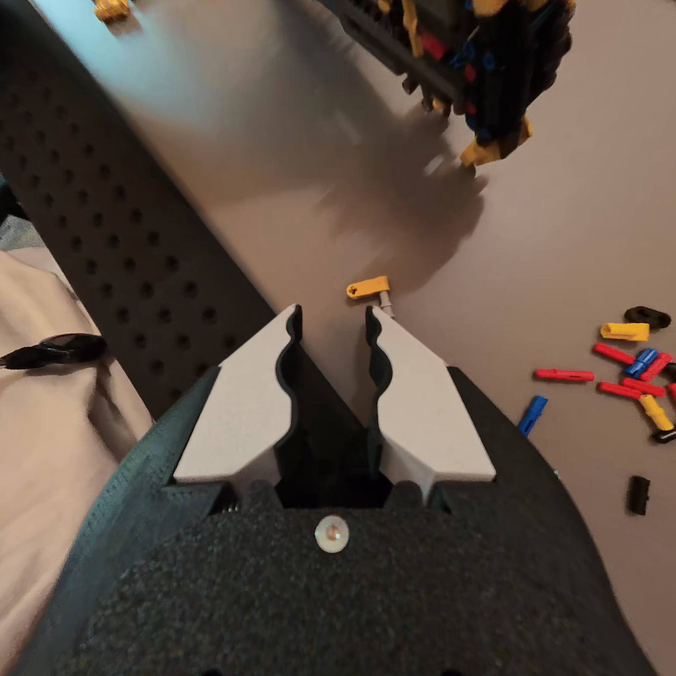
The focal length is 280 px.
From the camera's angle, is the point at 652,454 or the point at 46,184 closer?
the point at 652,454

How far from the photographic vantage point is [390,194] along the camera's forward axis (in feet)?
0.546

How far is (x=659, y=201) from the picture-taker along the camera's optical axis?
0.136 meters

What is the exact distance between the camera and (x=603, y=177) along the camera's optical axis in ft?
0.466

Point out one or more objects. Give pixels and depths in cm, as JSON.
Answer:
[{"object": "dark perforated strip", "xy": [110, 219], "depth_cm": 18.5}]

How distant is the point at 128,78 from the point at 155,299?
182 mm

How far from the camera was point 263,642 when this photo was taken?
39mm

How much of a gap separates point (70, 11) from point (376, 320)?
36.6cm

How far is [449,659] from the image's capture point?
1.47 inches

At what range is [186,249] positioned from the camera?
0.173m

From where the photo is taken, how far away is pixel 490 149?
0.402 ft

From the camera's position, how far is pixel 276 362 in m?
0.095

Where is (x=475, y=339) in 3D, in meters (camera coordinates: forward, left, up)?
(0.152, -0.074, -0.001)

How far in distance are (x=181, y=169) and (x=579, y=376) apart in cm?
27.2

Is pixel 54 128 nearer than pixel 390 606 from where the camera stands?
No

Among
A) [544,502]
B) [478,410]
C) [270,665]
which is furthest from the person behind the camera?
[478,410]

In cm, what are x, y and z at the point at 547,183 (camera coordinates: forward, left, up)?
(14.8, -10.9, 8.1)

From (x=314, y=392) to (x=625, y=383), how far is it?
0.150m
